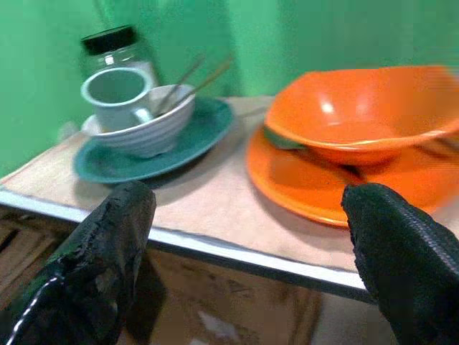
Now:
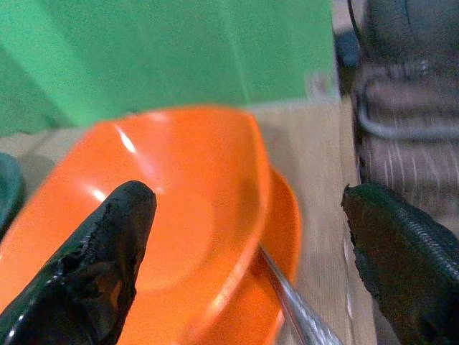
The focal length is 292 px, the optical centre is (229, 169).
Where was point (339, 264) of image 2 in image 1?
out of view
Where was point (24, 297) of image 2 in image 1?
on the gripper
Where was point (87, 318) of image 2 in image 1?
on the gripper
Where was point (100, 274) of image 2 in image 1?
on the gripper
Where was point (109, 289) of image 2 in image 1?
on the gripper
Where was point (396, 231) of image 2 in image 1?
on the gripper
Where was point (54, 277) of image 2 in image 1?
on the gripper
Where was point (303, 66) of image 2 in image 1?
out of view
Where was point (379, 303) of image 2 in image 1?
on the gripper
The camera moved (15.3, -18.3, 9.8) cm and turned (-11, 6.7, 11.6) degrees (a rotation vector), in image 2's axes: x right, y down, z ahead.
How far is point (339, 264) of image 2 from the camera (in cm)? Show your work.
In image 1: out of view, so can't triangulate
Estimated depth ≈ 18.1 cm
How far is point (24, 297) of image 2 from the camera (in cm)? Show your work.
In image 1: it moves with the camera, so can't triangulate
Estimated depth ≈ 5.4 cm
